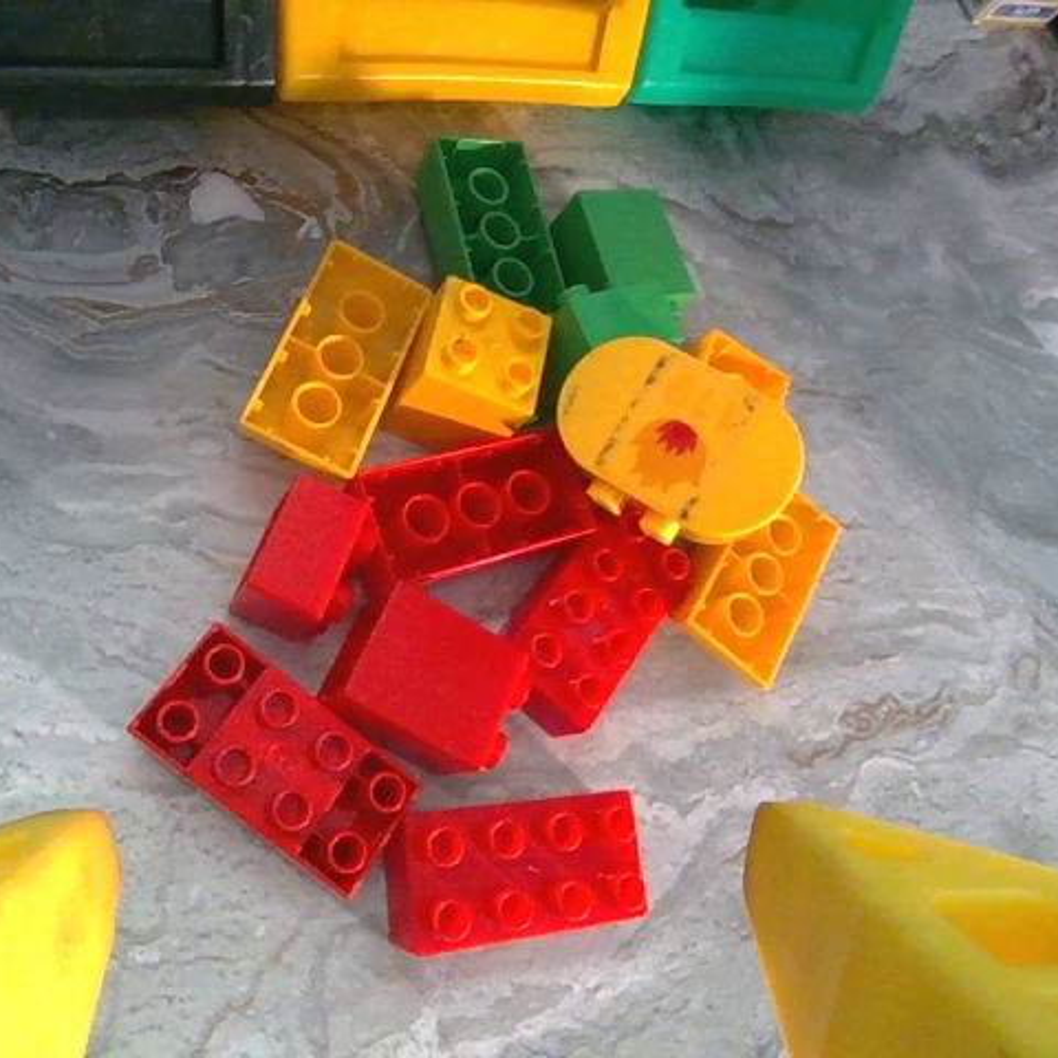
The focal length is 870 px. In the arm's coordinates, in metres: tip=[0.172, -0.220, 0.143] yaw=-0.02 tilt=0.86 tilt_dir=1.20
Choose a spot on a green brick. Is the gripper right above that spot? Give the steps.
Green brick: at (486, 225)
Spot straight below the gripper: (233, 846)
Gap right in the picture ~ 0.059 m
Gap up in the picture ~ 0.179 m
Picture right, in the arm's axes = (cos(yaw), sin(yaw)) = (cos(-0.02), sin(-0.02)) = (1.000, -0.020)
Picture up, in the arm's axes = (-sin(yaw), cos(yaw)) = (0.020, 1.000)
Move = gap right * picture right + gap up * picture up = 0.059 * (1.000, -0.020) + 0.179 * (0.020, 1.000) = (0.063, 0.178) m
Goal = tip + move = (0.172, -0.220) + (0.063, 0.178) = (0.235, -0.042) m
Length of the move = sqrt(0.063**2 + 0.178**2) = 0.189 m
Lined up (within 0.02 m)? 0.189 >= 0.02, so no
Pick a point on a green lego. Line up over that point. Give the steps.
Green lego: at (638, 309)
Spot straight below the gripper: (233, 846)
Gap right in the picture ~ 0.090 m
Gap up in the picture ~ 0.138 m
Picture right, in the arm's axes = (cos(yaw), sin(yaw)) = (cos(-0.02), sin(-0.02)) = (1.000, -0.020)
Picture up, in the arm's axes = (-sin(yaw), cos(yaw)) = (0.020, 1.000)
Move = gap right * picture right + gap up * picture up = 0.090 * (1.000, -0.020) + 0.138 * (0.020, 1.000) = (0.093, 0.136) m
Goal = tip + move = (0.172, -0.220) + (0.093, 0.136) = (0.265, -0.084) m
Length of the move = sqrt(0.093**2 + 0.136**2) = 0.165 m
Lined up to begin with (within 0.02 m)? 0.165 >= 0.02, so no
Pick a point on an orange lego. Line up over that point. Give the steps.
Orange lego: at (314, 408)
Spot straight below the gripper: (233, 846)
Gap right in the picture ~ 0.010 m
Gap up in the picture ~ 0.109 m
Picture right, in the arm's axes = (cos(yaw), sin(yaw)) = (cos(-0.02), sin(-0.02)) = (1.000, -0.020)
Picture up, in the arm's axes = (-sin(yaw), cos(yaw)) = (0.020, 1.000)
Move = gap right * picture right + gap up * picture up = 0.010 * (1.000, -0.020) + 0.109 * (0.020, 1.000) = (0.012, 0.109) m
Goal = tip + move = (0.172, -0.220) + (0.012, 0.109) = (0.184, -0.111) m
Length of the move = sqrt(0.012**2 + 0.109**2) = 0.110 m
Lined up to begin with (within 0.02 m)? 0.110 >= 0.02, so no
